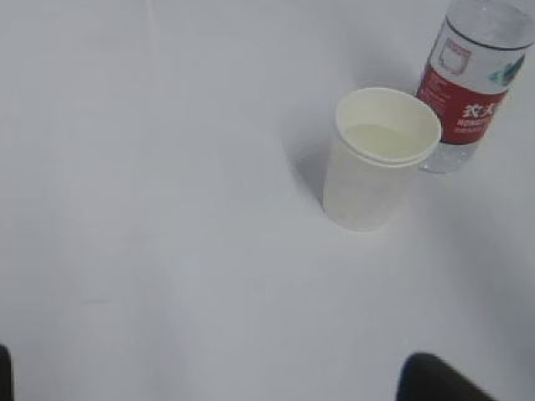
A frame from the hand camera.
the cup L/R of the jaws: Right.
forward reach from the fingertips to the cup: 29.0 cm.
